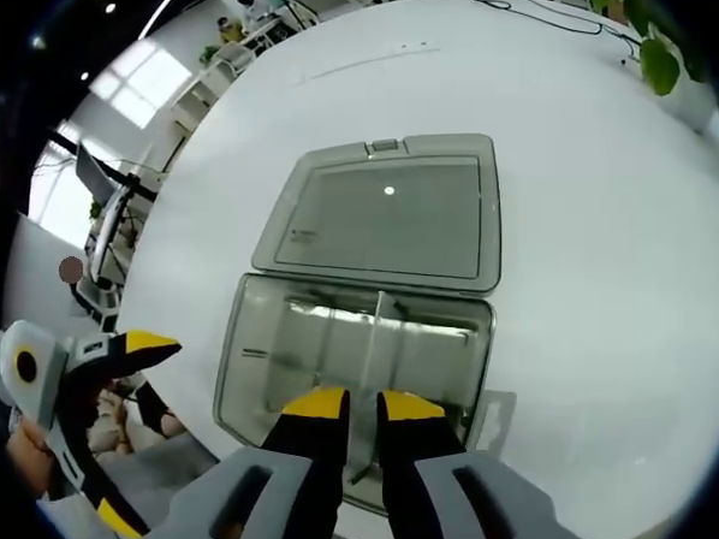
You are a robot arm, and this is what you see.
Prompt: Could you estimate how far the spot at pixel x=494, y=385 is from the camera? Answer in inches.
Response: 4.8

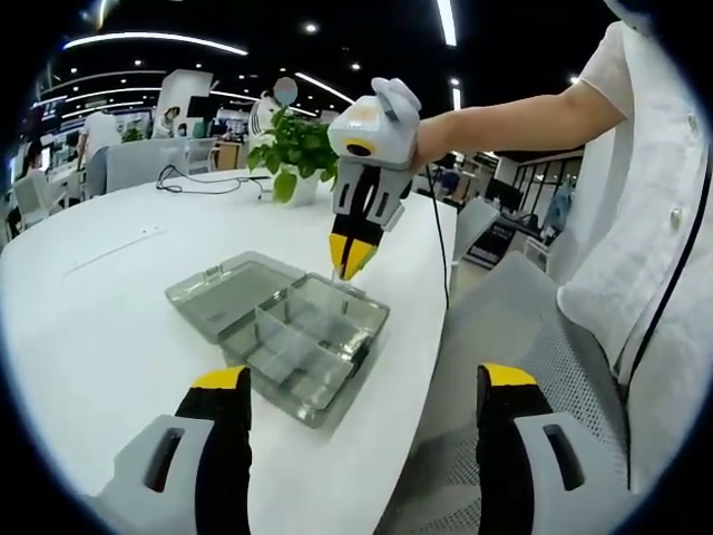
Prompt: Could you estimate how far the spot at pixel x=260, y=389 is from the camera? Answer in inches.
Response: 7.2

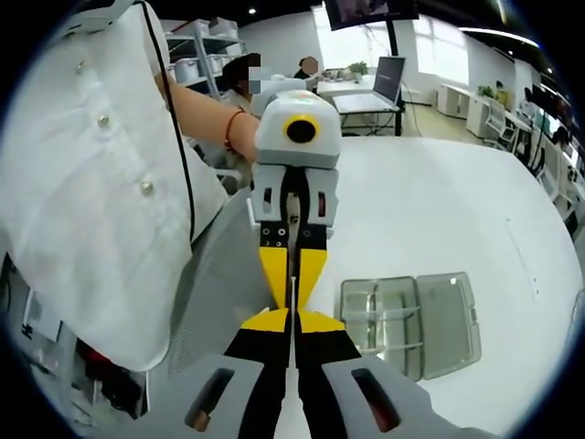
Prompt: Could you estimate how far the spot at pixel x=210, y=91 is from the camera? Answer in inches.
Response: 62.0

